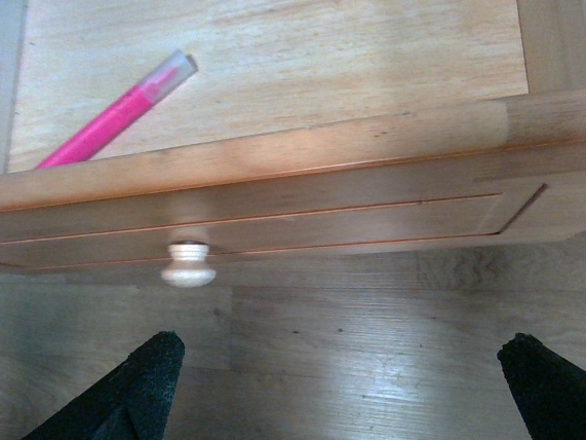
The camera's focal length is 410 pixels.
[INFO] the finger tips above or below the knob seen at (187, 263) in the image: below
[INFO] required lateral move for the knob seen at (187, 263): left
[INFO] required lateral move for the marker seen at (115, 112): left
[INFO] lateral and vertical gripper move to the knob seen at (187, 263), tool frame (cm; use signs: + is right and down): [-6.2, 3.3]
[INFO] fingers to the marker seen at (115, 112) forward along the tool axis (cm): 18.9
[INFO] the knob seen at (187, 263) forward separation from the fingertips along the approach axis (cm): 9.1
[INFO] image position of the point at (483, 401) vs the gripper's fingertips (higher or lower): lower
